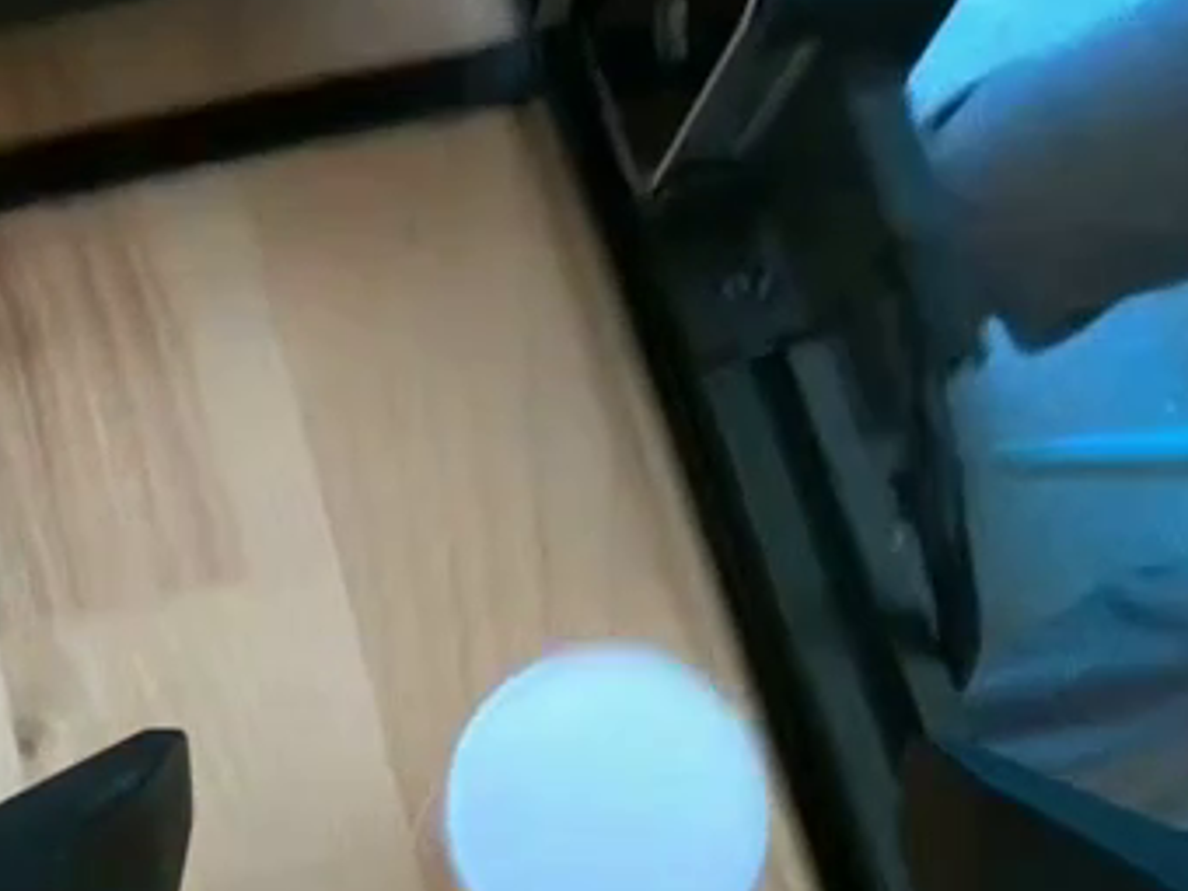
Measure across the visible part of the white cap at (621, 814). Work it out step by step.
Real size ≈ 2.5 cm
Opposite edges: (442, 814), (770, 814)
Apparent size = 770 − 442 = 328 px
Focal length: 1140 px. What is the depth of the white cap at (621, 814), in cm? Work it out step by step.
Distance = focal length × real size / apparent size = 1140 × 2.5 / 328 = 8.7 cm
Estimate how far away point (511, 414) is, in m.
0.163
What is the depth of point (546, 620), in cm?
15.5
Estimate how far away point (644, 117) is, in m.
0.148
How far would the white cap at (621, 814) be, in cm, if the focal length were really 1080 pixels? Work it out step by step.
Distance = focal length × real size / apparent size = 1080 × 2.5 / 328 = 8.2 cm
